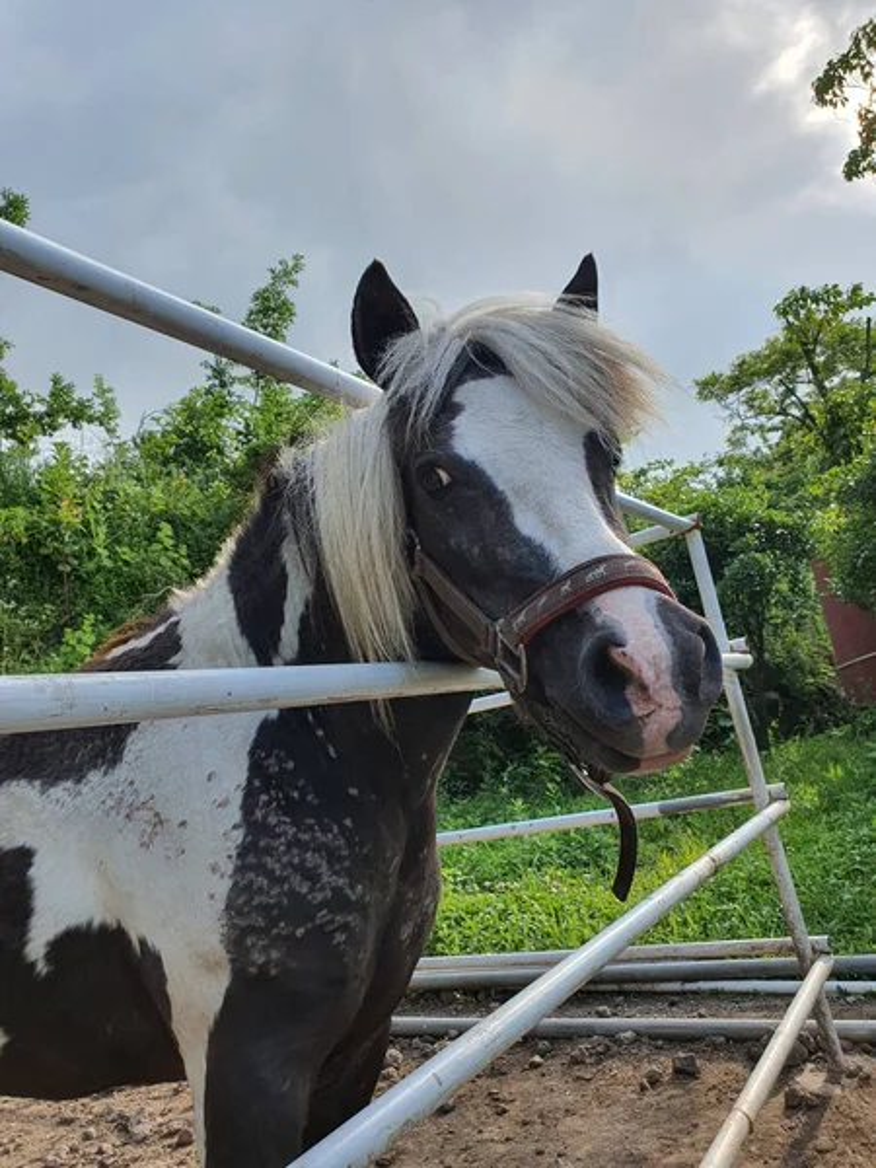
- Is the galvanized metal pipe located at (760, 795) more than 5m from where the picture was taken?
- No.
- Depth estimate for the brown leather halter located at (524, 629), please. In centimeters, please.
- Approximately 130.9cm.
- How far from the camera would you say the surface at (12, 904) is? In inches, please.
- Approximately 60.8in.
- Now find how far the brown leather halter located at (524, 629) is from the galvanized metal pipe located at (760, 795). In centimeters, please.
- Approximately 132.5cm.
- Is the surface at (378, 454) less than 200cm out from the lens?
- Yes.
